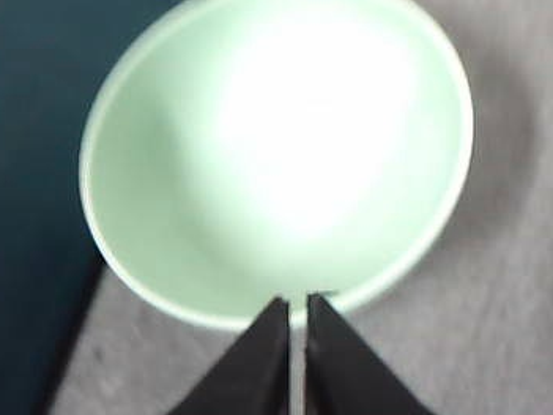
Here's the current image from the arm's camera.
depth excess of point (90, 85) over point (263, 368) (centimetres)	23.4
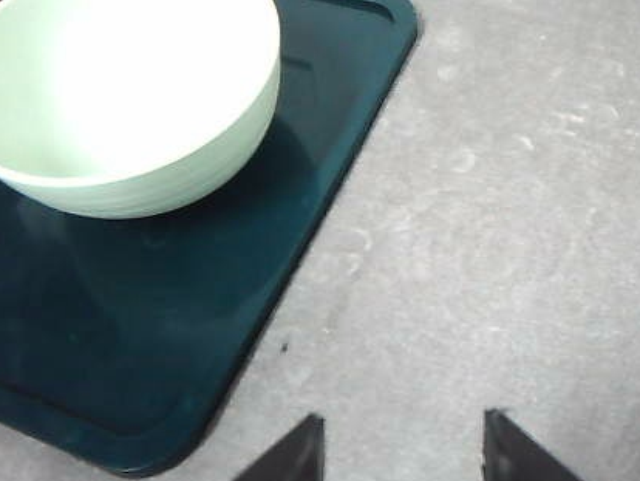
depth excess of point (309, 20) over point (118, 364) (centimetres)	9.5
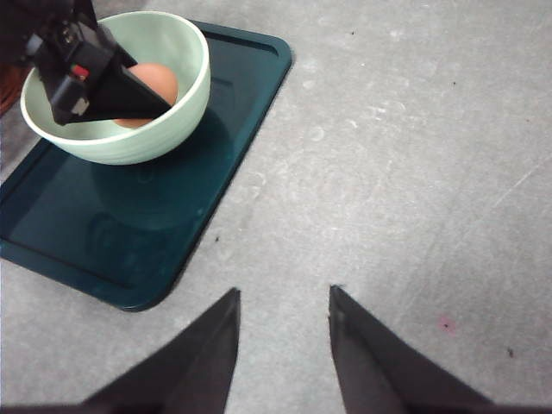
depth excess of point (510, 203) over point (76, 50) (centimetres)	5.9
